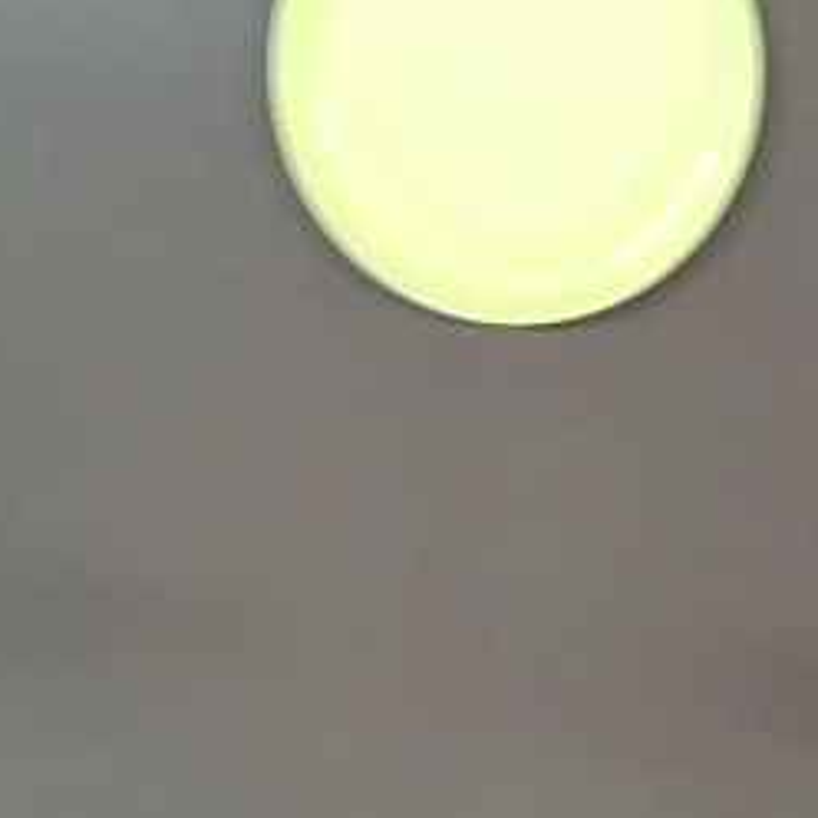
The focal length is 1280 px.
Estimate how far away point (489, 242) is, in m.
0.511
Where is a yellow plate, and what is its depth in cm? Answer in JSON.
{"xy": [512, 41], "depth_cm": 48.7}
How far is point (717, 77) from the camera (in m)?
0.481
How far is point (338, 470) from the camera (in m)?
0.548
